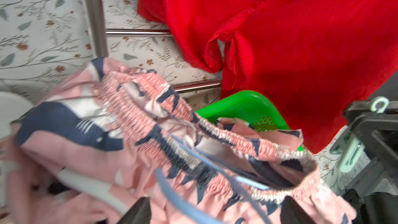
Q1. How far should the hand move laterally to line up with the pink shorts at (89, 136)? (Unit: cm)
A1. Left by 11 cm

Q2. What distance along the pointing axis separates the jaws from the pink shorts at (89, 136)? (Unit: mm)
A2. 74 mm

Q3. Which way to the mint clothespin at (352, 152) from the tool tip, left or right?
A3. Right

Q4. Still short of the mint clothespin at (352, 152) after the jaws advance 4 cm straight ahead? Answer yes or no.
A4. Yes

